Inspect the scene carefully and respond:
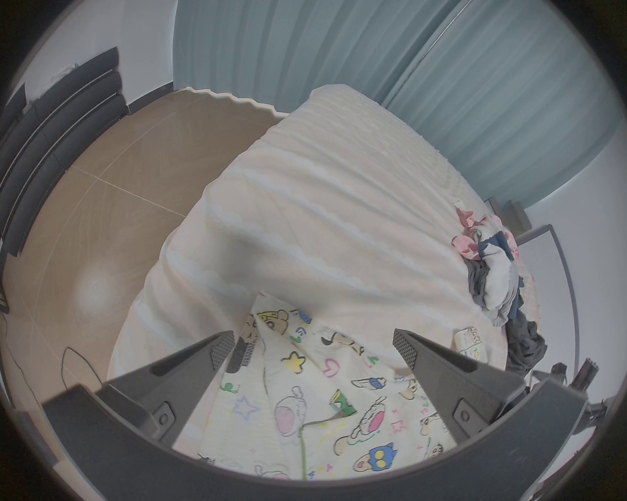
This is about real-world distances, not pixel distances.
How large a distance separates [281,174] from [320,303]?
0.190 meters

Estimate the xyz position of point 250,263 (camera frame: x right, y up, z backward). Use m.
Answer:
(-0.065, -0.014, -0.171)

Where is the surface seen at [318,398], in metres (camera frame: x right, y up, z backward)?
(0.006, -0.148, -0.133)

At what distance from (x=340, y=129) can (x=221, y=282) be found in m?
0.425

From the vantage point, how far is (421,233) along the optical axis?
0.991 feet

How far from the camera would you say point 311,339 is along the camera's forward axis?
0.518ft

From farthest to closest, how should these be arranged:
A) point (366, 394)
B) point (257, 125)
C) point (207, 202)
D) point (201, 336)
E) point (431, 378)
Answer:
point (257, 125), point (207, 202), point (366, 394), point (201, 336), point (431, 378)

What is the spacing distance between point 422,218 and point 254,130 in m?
1.045

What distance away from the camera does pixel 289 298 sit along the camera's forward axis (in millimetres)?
168

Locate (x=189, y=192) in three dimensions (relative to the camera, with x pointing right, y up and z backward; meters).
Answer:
(-0.522, 0.243, -0.596)

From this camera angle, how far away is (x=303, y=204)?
0.747 ft

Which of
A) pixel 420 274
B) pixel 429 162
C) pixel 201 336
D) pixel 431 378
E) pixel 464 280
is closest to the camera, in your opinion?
pixel 431 378

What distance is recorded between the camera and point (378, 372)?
155 millimetres

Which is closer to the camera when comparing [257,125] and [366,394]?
[366,394]

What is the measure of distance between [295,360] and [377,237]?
20.2 cm

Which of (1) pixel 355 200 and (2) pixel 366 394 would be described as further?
(1) pixel 355 200

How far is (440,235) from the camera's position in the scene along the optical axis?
1.095ft

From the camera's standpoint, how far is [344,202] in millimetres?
256

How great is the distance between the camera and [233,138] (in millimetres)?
791

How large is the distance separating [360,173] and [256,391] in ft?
1.192

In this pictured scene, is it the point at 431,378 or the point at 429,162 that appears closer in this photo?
the point at 431,378

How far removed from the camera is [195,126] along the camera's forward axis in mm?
732

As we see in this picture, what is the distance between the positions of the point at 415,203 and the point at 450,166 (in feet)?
2.289
